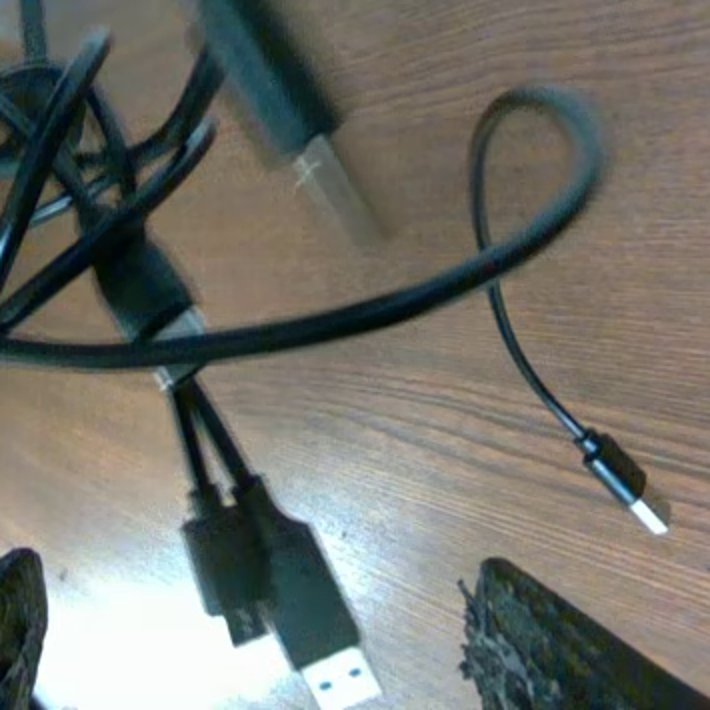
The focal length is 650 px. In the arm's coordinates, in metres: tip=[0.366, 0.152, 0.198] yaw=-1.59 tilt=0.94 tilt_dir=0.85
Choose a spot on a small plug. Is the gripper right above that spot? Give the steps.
Small plug: pixel (625, 481)
Spot straight below the gripper: (675, 492)
Offset right in the picture: about -0.017 m
Offset up in the picture: about 0.003 m
Picture right, in the arm's axes = (cos(yaw), sin(yaw)) = (cos(-1.59), sin(-1.59)) = (-0.019, -1.000)
Picture up, in the arm's axes = (-sin(yaw), cos(yaw)) = (1.000, -0.019)
Move = offset right * picture right + offset up * picture up = -0.017 * (-0.019, -1.000) + 0.003 * (1.000, -0.019) = (0.003, 0.017) m
Target = tip + move = (0.366, 0.152) + (0.003, 0.017) = (0.369, 0.169) m
Distance to move = sqrt(0.003^2 + 0.017^2) = 0.017 m
Lined up (within 0.02 m)? 0.017 < 0.02, so yes
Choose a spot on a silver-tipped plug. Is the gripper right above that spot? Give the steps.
Silver-tipped plug: pixel (319, 181)
Spot straight below the gripper: (675, 492)
Offset right in the picture: about -0.173 m
Offset up in the picture: about 0.166 m
Picture right, in the arm's axes = (cos(yaw), sin(yaw)) = (cos(-1.59), sin(-1.59)) = (-0.019, -1.000)
Picture up, in the arm's axes = (-sin(yaw), cos(yaw)) = (1.000, -0.019)
Move = offset right * picture right + offset up * picture up = -0.173 * (-0.019, -1.000) + 0.166 * (1.000, -0.019) = (0.169, 0.170) m
Target = tip + move = (0.366, 0.152) + (0.169, 0.170) = (0.535, 0.322) m
Distance to move = sqrt(0.169^2 + 0.170^2) = 0.240 m
Lined up (within 0.02 m)? 0.240 >= 0.02, so no
